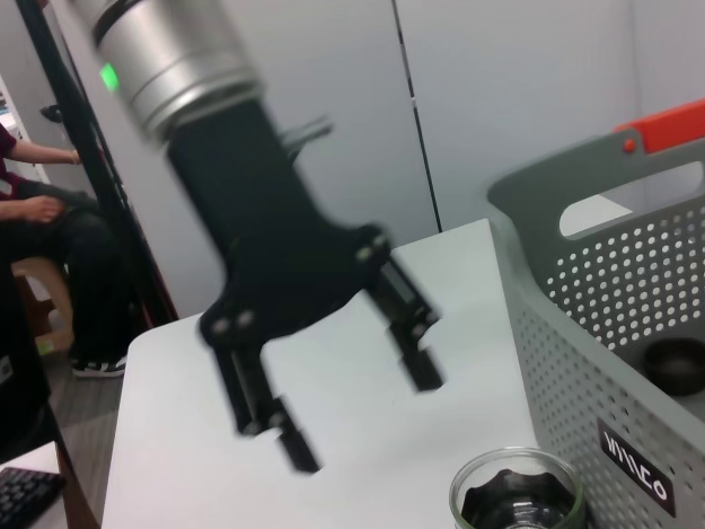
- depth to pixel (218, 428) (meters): 0.598
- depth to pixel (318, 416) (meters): 0.574
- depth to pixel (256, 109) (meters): 0.316
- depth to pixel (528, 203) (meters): 0.448
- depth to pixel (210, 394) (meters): 0.648
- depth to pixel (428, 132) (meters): 0.921
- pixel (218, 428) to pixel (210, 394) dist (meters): 0.057
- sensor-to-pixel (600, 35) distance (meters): 0.840
